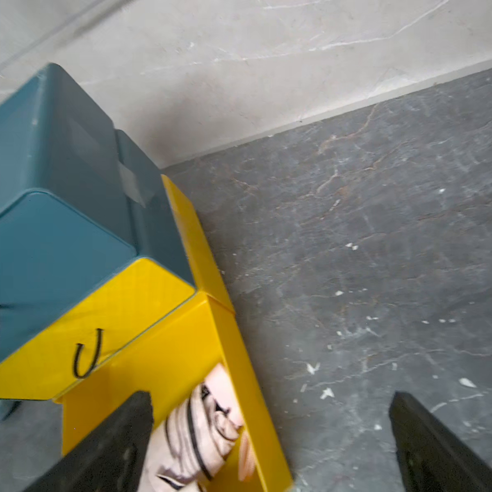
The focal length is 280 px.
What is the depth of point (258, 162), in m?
0.434
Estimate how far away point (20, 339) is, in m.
0.206
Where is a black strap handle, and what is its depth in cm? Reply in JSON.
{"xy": [99, 332], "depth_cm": 23.5}
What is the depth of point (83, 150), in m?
0.210
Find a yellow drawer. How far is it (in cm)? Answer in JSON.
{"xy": [143, 292], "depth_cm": 23.0}
